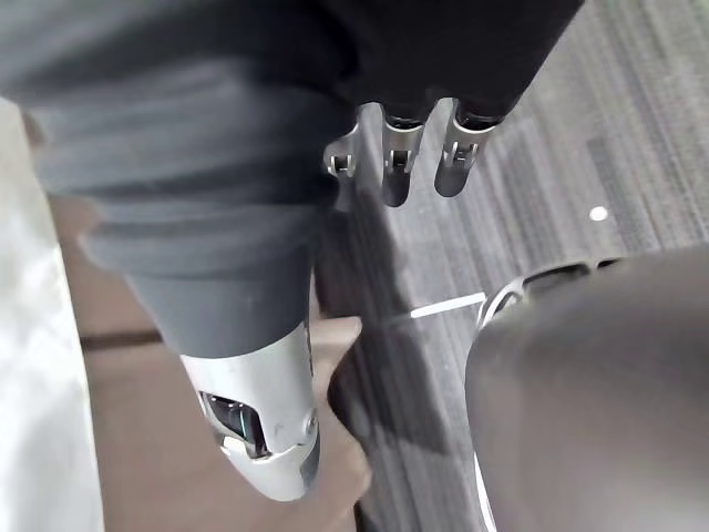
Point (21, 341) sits 17 cm from the camera.
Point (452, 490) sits 59 cm from the camera.
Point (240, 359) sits 6 cm from the camera.
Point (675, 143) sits 51 cm from the camera.
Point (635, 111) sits 53 cm from the camera.
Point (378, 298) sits 65 cm from the camera.
